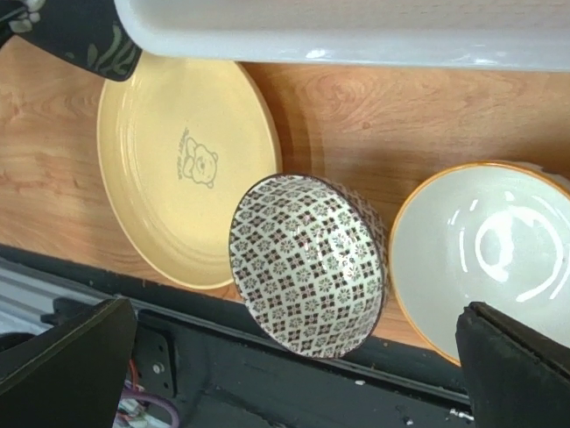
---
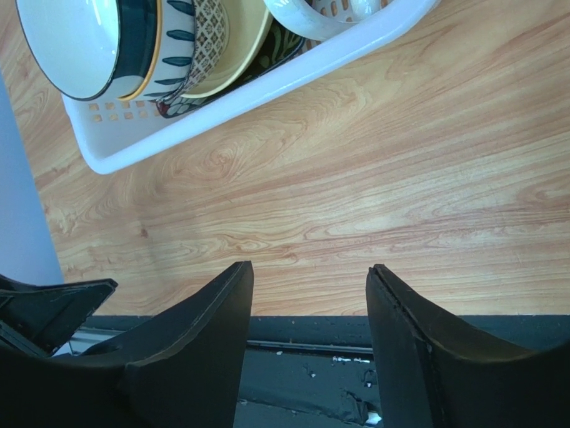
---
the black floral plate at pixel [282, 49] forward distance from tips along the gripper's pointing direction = 0.202 m
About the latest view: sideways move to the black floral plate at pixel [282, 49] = left by 0.019 m
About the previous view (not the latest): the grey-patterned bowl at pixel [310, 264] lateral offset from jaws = right by 0.010 m
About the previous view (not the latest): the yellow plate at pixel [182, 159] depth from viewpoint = 0.469 m
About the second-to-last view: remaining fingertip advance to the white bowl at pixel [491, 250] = 0.114 m
